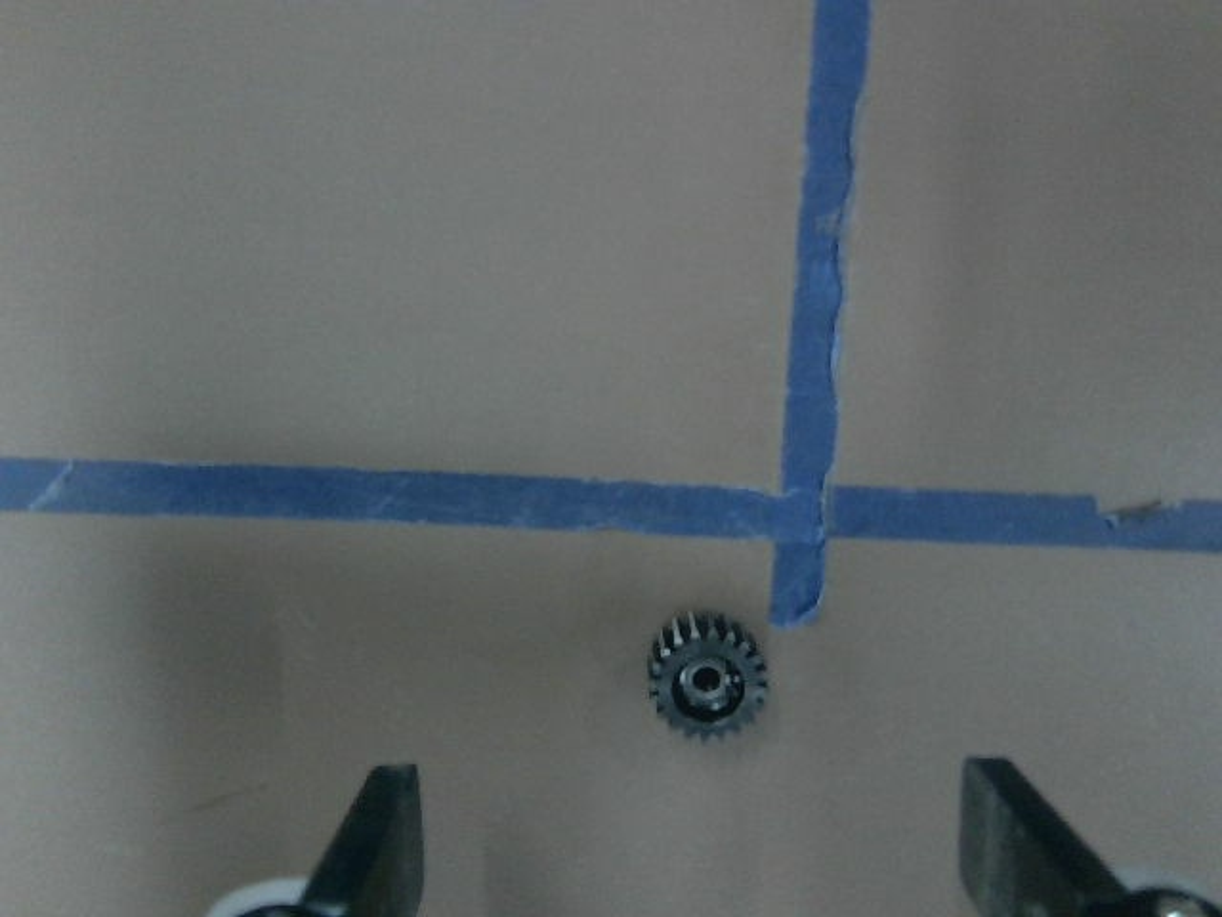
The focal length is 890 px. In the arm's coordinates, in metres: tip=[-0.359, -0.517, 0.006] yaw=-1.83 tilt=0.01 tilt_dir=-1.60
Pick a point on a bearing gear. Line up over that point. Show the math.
Bearing gear: at (707, 677)
Where the gripper would land: (679, 748)
Offset right in the picture ≈ 0.005 m
Offset up in the picture ≈ 0.016 m
Picture right, in the arm's axes = (cos(yaw), sin(yaw)) = (cos(-1.83), sin(-1.83)) = (-0.256, -0.967)
Picture up, in the arm's axes = (-sin(yaw), cos(yaw)) = (0.967, -0.256)
Move = offset right · picture right + offset up · picture up = 0.005 · (-0.256, -0.967) + 0.016 · (0.967, -0.256) = (0.014, -0.009) m
New position = tip + move = (-0.359, -0.517) + (0.014, -0.009) = (-0.345, -0.526) m
Length of the move = √(0.014² + (-0.009)²) = 0.017 m
Lined up before the move (within 0.02 m)? 0.017 < 0.02, so yes
